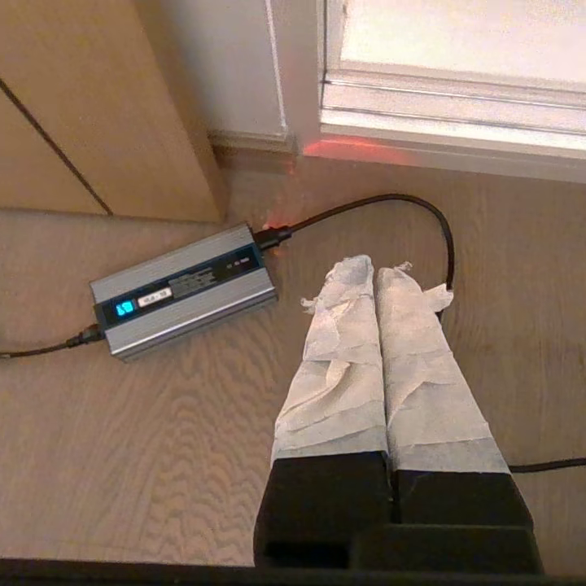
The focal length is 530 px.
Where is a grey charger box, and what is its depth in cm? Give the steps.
Location: (192, 287)
Endpoints: (100, 324), (262, 261)
Size in the image = sqrt((262 - 100)^2 + (324 - 261)^2) = 174 px
Real size: about 22.6 cm
Depth = focal length * real size / size in the image = 530 * 22.6 / 174 = 68.8 cm
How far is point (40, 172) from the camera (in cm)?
66.4
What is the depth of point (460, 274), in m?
0.771
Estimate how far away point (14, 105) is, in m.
0.533
